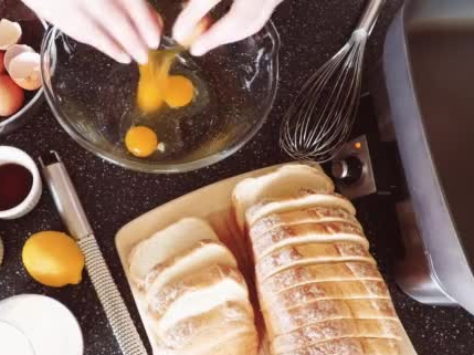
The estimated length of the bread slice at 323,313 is 12.6 cm.
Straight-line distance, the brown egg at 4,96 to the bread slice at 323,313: 40.1 cm.
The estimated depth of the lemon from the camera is 72.5 cm.
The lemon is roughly 5.6 cm across.
